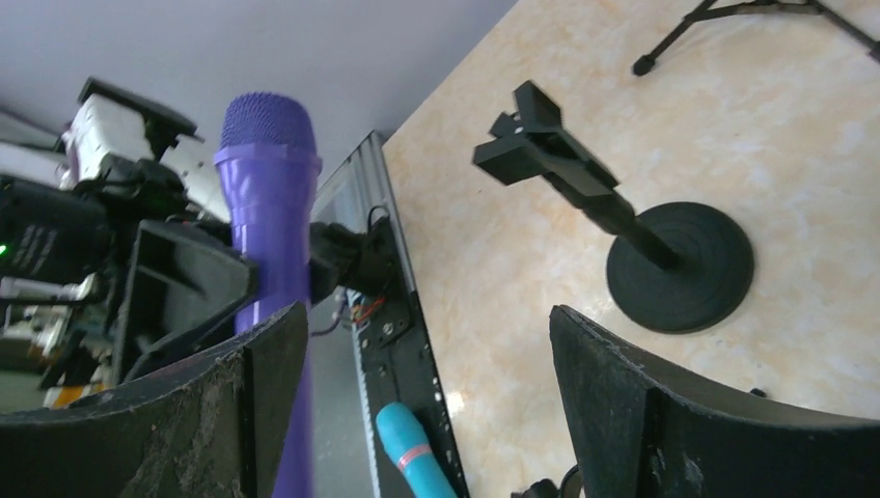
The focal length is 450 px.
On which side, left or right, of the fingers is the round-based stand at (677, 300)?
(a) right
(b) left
(a) right
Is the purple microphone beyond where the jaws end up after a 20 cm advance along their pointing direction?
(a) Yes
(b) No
(b) No
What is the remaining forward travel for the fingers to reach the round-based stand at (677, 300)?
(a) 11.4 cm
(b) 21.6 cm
(a) 11.4 cm
